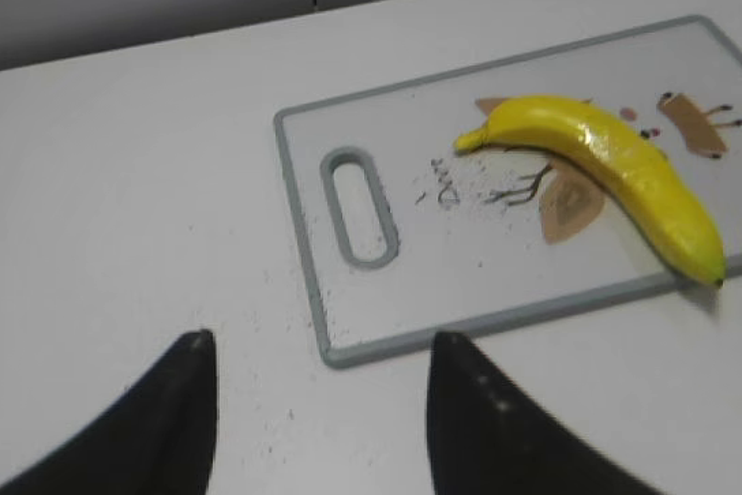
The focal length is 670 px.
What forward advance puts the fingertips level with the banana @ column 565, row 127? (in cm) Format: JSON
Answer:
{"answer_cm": 34.6}
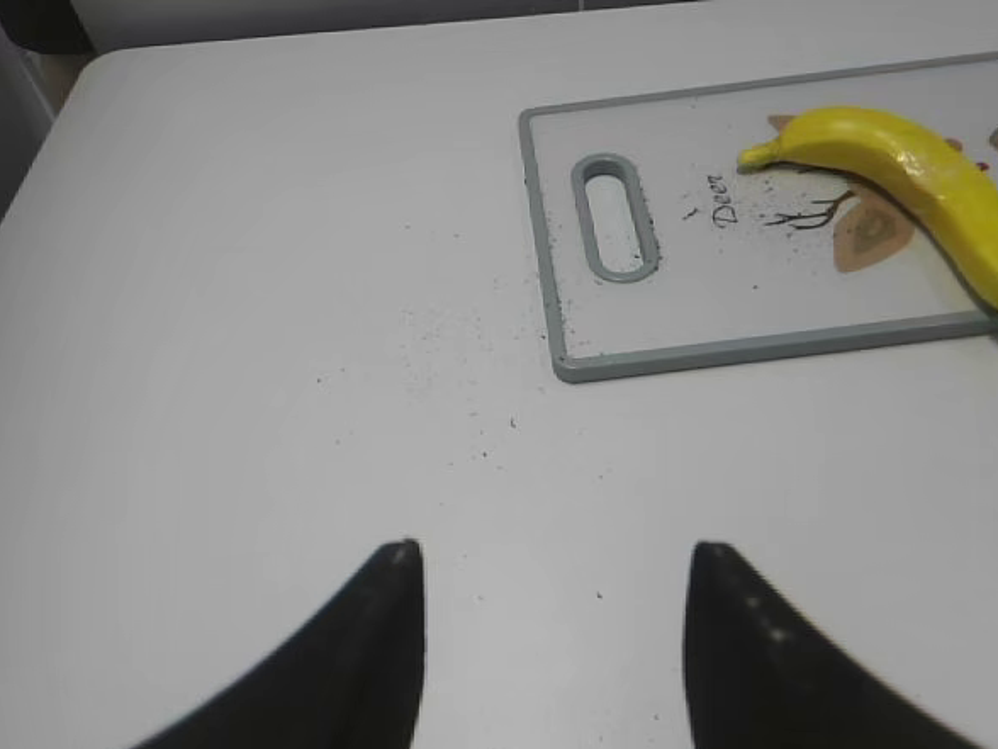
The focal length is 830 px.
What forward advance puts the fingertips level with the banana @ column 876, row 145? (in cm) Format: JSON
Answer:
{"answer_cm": 38.4}
